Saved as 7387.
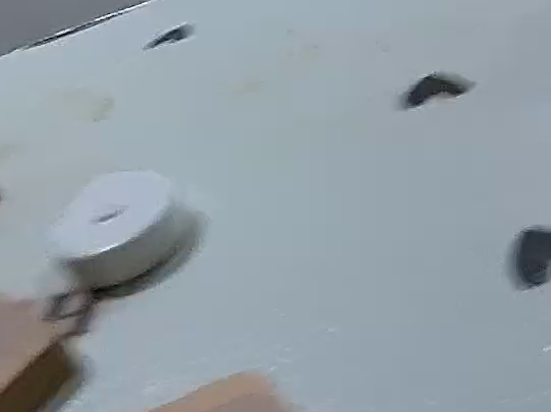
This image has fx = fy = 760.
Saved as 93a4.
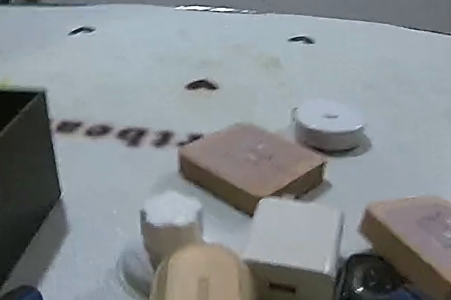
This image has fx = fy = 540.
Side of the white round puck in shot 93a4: right.
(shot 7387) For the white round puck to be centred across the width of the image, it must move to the right.
